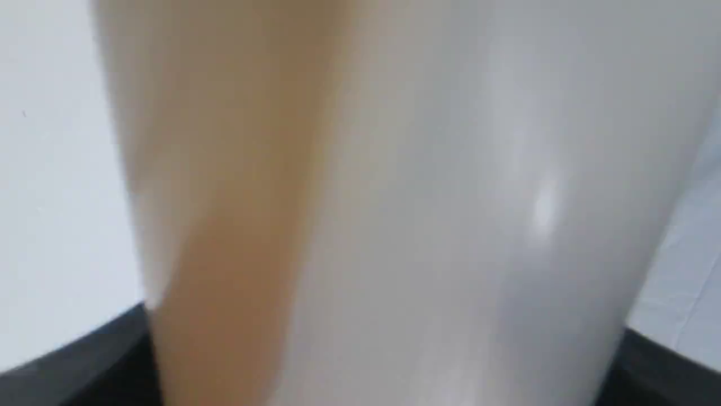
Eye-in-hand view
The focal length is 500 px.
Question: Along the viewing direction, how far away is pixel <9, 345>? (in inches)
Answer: Estimated at 12.8 inches.

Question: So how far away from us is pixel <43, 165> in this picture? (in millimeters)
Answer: 306 millimeters, roughly.

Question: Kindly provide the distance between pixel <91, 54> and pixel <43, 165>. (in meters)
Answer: Roughly 0.073 meters in a straight line.

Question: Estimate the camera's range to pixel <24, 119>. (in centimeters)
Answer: That's 28.1 centimeters.

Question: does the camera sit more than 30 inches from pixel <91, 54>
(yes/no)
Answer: no

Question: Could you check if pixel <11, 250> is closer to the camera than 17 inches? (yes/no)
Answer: yes

